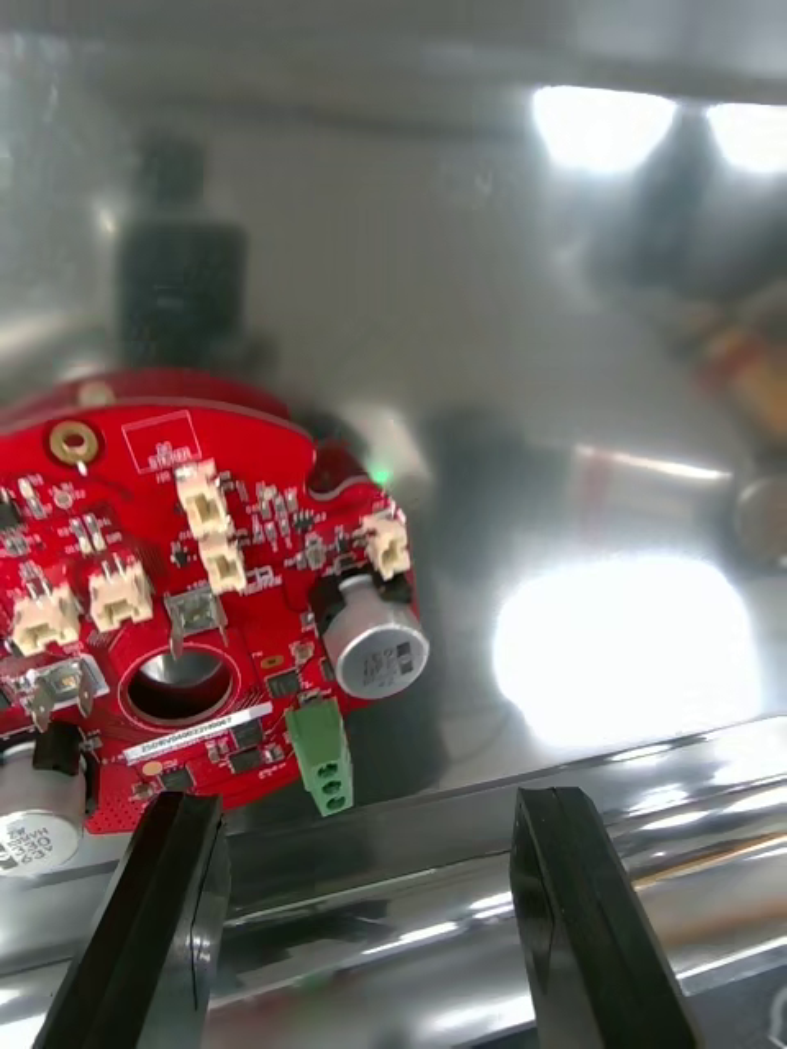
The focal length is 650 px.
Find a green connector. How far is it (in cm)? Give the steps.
Position in the image: (320, 748)
Opposite edges: (309, 705), (340, 811)
Apparent size = √((340 − 309)² + (811 − 705)²) = 110 px
Actual size ≈ 2.1 cm
Depth = focal length × actual size / apparent size = 650 × 2.1 / 110 = 12.4 cm
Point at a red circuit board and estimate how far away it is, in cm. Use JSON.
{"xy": [277, 494], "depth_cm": 10.2}
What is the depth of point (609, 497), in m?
0.14
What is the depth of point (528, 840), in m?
0.09
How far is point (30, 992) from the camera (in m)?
0.14
